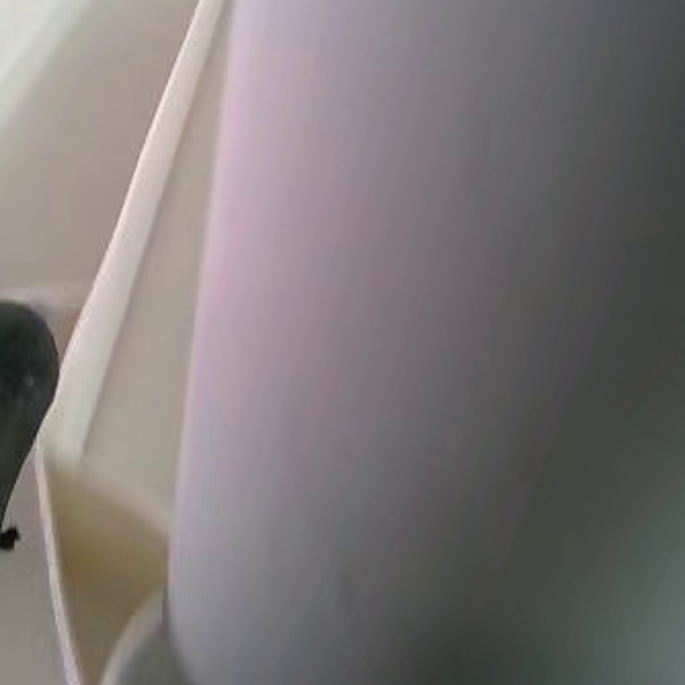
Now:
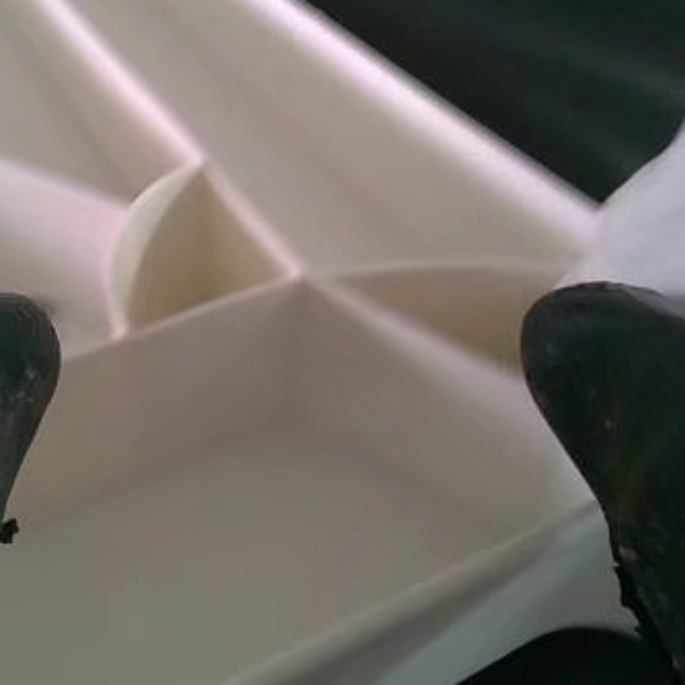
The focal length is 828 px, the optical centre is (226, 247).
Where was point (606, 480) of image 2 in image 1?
on the gripper
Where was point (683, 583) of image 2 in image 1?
on the gripper
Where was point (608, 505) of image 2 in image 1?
on the gripper
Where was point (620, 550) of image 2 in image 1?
on the gripper
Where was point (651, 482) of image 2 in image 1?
on the gripper
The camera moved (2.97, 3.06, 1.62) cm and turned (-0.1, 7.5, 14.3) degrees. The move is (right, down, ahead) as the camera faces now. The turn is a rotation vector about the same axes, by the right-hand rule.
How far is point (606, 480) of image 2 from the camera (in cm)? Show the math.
Same point in image 1: it moves with the camera, so can't triangulate
Depth: about 8.3 cm
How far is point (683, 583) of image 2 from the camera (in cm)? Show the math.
Same point in image 1: it moves with the camera, so can't triangulate
Depth: about 7.1 cm
